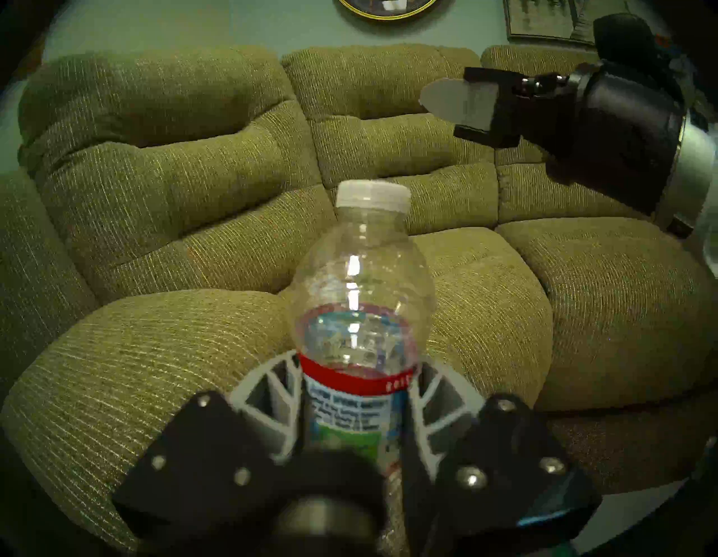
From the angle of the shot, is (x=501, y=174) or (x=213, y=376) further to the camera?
(x=501, y=174)

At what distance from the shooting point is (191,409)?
0.07 meters

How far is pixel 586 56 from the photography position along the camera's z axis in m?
0.77

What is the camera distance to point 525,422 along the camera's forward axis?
0.07 metres

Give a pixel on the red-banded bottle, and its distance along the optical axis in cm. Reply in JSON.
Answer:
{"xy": [360, 310], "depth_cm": 9.0}

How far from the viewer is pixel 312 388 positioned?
0.10 m

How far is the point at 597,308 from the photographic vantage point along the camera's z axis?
0.49m

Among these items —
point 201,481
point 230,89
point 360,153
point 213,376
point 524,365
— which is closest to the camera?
point 201,481

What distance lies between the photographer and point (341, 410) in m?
0.09

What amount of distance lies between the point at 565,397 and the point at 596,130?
72.1 centimetres

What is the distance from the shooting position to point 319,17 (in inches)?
45.29

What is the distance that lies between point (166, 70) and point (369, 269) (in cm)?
70.7

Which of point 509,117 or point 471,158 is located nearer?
point 509,117

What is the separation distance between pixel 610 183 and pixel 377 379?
0.15 m

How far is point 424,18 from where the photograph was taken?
107.7 cm

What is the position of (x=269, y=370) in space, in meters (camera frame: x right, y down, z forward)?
(-0.032, 0.034, 0.098)

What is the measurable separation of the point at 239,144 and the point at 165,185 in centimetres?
21.6

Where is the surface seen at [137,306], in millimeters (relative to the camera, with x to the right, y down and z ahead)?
(-293, 40, 328)
